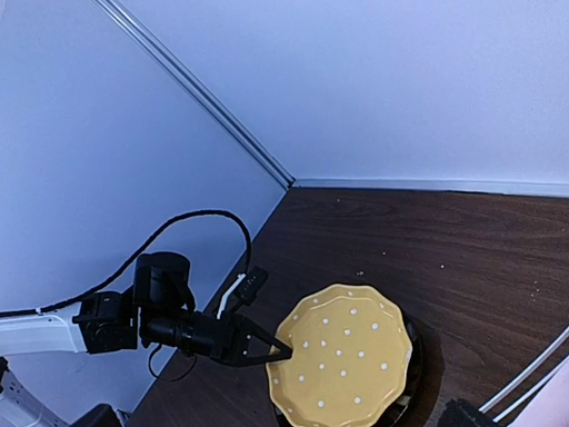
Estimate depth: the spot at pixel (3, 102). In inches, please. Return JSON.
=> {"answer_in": 24}
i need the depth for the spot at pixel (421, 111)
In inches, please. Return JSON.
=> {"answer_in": 20}
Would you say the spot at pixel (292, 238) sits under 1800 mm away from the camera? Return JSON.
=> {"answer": true}
